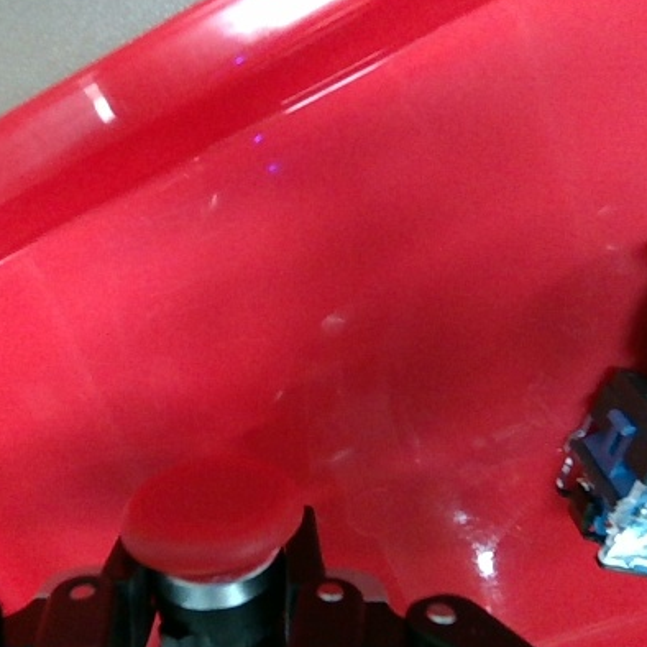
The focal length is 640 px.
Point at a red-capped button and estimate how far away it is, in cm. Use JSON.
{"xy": [207, 519], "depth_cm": 13.4}
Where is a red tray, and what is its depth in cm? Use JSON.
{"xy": [342, 232], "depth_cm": 15.2}
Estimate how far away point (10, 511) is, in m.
0.180
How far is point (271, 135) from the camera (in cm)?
14.5
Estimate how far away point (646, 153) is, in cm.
14.4
